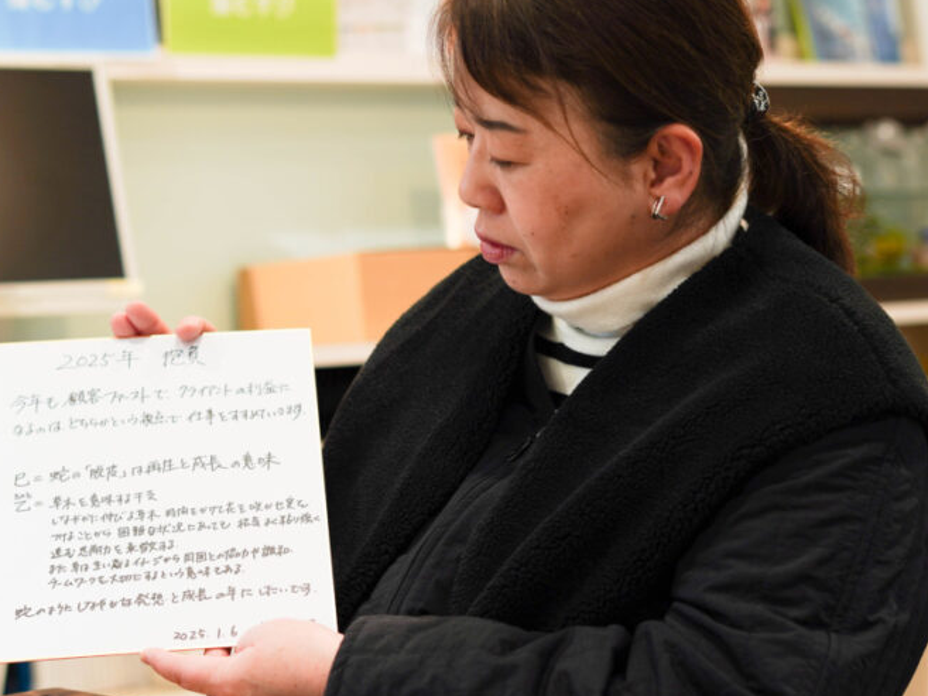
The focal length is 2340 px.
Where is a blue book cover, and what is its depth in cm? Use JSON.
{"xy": [879, 2], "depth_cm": 379.5}
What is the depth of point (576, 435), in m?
2.026
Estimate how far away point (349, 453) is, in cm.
228.7
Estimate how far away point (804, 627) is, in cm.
187.0
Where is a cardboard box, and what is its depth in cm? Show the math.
Location: (343, 292)
Endpoints: (239, 309), (476, 256)
Size in the image = √((476 − 239)² + (309 − 256)²) = 243 px
Physical size ≈ 31.2 cm
Distance = focal length × physical size / size in the image = 2340 × 31.2 / 243 = 300.4 cm
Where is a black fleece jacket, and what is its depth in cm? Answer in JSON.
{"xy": [650, 531], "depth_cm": 194.9}
